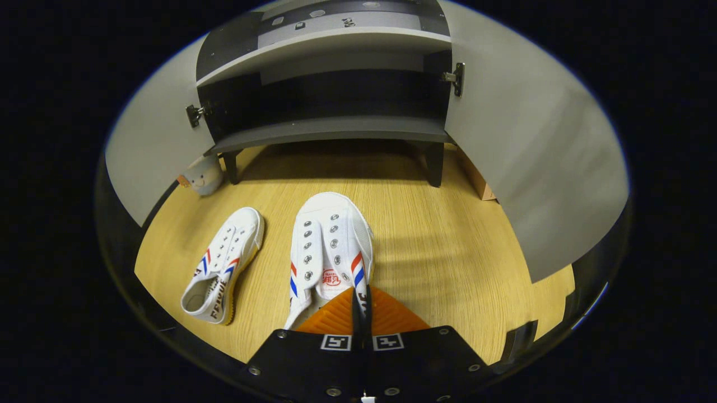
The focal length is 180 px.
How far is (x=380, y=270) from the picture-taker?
0.22 metres

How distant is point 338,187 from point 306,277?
0.23 meters

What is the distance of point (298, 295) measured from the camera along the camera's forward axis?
0.404 feet

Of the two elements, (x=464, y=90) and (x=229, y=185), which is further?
(x=229, y=185)

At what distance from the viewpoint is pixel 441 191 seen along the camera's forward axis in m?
0.32

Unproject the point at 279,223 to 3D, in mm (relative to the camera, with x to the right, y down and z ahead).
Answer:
(-136, 34, 280)

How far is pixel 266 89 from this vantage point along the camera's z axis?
1.260 feet

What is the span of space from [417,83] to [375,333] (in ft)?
1.97

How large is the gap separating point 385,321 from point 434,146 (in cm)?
30.6

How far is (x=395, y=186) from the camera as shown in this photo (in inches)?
13.23

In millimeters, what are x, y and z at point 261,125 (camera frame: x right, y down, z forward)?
(-220, -203, 316)

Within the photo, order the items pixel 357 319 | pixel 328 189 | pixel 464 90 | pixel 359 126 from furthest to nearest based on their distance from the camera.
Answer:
pixel 328 189 > pixel 359 126 > pixel 464 90 > pixel 357 319

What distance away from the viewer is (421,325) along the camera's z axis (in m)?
0.07

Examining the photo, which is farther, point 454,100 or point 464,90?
point 454,100

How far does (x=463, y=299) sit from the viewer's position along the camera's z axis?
174 millimetres

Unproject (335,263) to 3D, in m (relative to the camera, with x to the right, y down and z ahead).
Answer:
(-0.019, 0.054, 0.137)

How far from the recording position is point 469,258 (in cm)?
21.7

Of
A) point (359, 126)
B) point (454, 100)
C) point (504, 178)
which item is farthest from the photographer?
point (359, 126)

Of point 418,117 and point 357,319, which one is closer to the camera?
point 357,319

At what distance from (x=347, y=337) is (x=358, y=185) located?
300 mm

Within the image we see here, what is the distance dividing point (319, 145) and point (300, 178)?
0.16 m

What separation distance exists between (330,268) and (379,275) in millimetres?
100

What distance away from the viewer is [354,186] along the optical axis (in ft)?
1.11
